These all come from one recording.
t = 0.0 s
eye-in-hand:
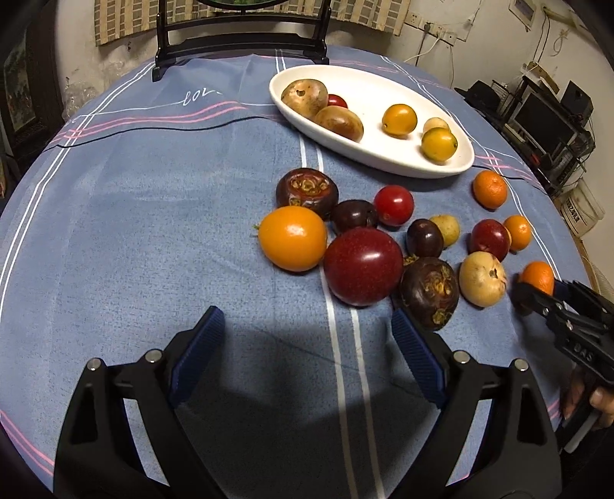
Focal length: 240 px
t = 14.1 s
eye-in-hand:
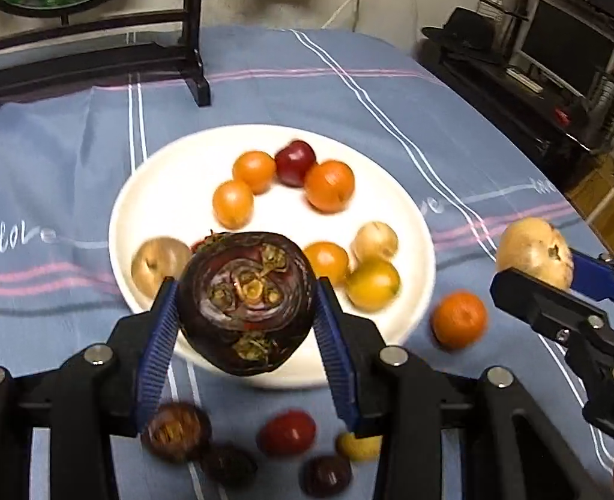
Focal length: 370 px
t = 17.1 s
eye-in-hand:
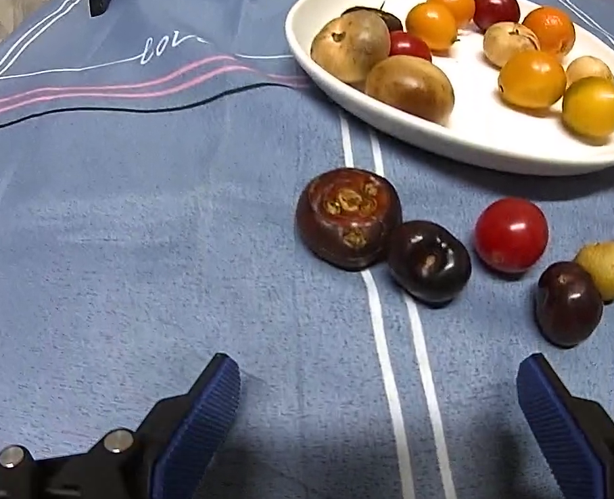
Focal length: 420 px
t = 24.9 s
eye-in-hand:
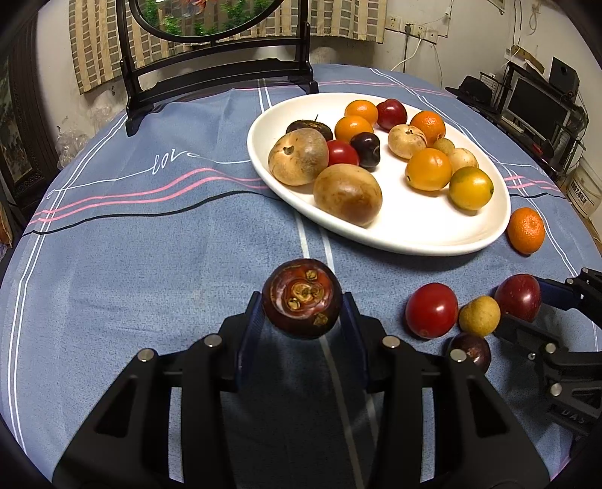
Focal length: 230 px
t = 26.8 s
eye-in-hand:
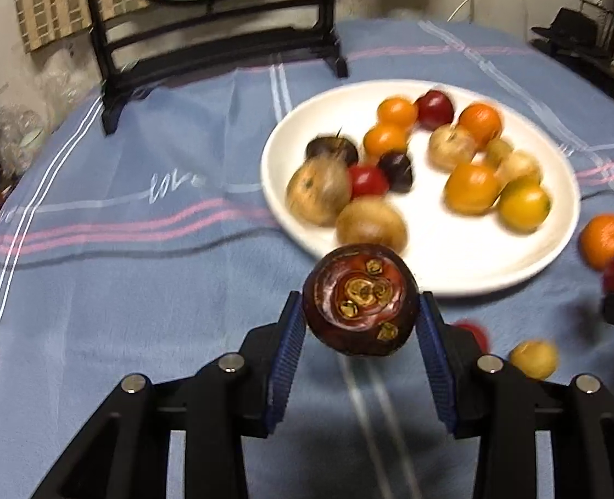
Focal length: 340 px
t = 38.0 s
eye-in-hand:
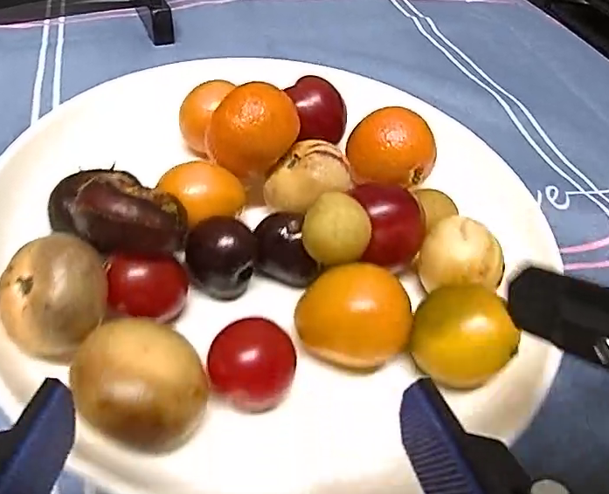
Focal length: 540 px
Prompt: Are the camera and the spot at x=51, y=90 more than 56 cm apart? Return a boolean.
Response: False

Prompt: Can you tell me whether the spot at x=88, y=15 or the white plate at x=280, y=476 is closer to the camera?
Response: The white plate at x=280, y=476.

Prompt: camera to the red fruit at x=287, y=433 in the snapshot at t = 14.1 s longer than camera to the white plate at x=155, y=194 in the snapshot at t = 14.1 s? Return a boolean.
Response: False

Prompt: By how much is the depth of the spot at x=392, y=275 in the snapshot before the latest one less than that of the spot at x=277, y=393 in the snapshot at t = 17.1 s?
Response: 2 cm.

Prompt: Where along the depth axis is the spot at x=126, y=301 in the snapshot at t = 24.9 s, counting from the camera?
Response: Approximately 12 cm.

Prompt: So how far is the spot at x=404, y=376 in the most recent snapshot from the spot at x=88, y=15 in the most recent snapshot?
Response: Approximately 40 cm.

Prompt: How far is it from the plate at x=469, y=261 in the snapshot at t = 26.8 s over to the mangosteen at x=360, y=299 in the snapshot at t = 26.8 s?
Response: Approximately 13 cm.

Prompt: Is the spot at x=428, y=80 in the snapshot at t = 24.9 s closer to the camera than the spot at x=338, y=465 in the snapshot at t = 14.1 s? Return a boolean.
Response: False

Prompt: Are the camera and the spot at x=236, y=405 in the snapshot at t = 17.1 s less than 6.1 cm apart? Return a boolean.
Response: False

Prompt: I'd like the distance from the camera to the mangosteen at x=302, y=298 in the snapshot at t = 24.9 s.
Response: Approximately 11 cm.

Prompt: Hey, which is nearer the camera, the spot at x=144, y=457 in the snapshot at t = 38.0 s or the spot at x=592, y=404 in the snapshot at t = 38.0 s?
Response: The spot at x=144, y=457 in the snapshot at t = 38.0 s.

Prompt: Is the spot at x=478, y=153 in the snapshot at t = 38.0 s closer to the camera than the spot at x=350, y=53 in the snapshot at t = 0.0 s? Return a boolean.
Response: True

